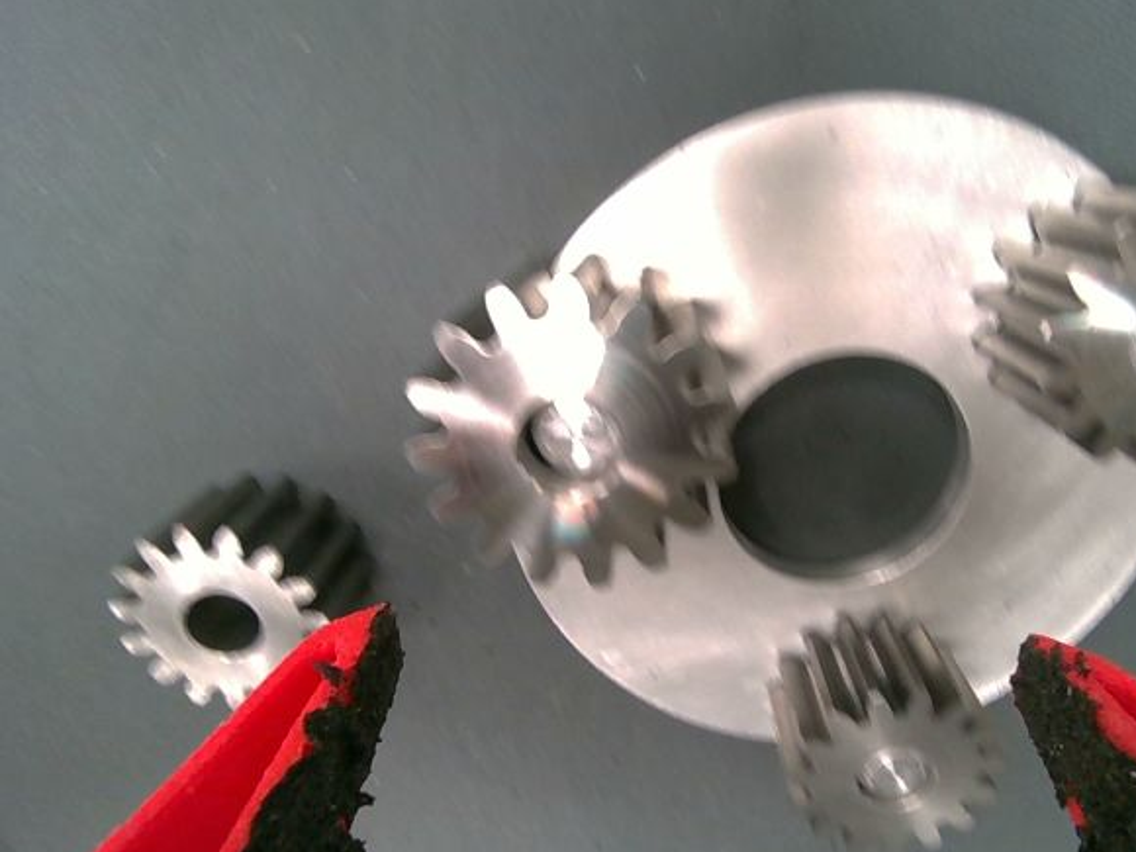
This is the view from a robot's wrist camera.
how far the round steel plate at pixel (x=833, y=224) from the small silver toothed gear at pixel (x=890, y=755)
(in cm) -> 10.2
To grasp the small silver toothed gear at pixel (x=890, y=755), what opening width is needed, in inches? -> 1.6
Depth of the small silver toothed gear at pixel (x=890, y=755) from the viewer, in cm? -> 14.9
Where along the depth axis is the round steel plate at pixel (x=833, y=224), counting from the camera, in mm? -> 136
